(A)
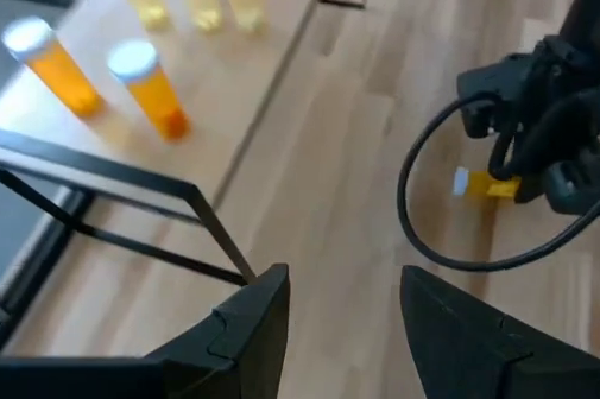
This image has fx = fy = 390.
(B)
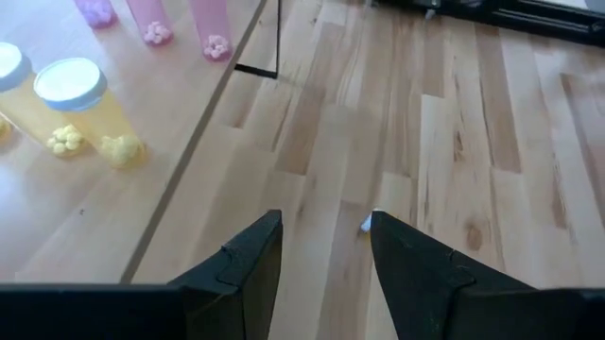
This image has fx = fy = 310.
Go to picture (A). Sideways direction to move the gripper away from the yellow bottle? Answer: Right
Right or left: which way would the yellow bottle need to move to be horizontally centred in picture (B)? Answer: Right
